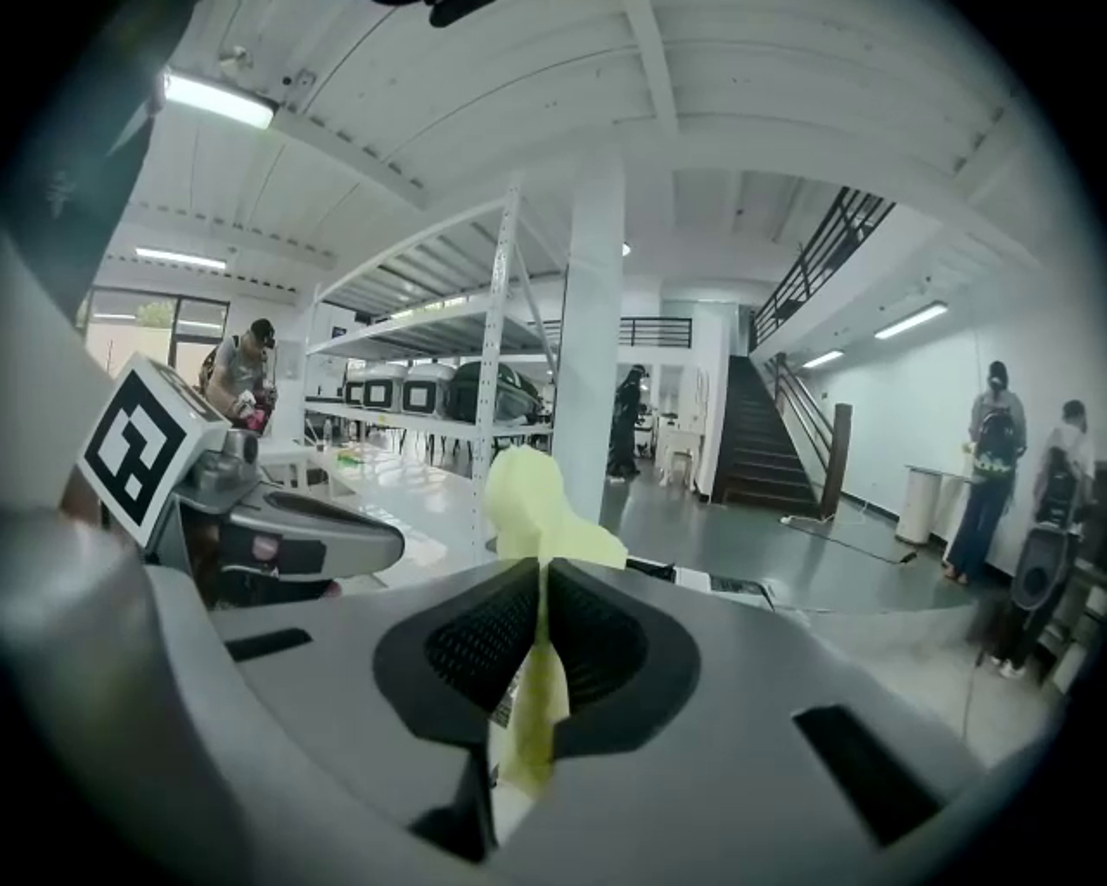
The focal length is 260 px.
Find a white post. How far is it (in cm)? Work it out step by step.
Pixel: (594, 293)
Edges: (560, 331), (615, 334)
Span in the image = sqrt((615 - 560)^2 + (334 - 331)^2) = 55 px
Actual span ≈ 25.5 cm
Depth = focal length * actual span / span in the image = 260 * 25.5 / 55 = 120.5 cm
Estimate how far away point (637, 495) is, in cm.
294.3
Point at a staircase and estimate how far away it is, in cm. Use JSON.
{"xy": [763, 471], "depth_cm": 278.5}
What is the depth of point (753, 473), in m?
2.804
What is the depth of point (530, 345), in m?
1.358
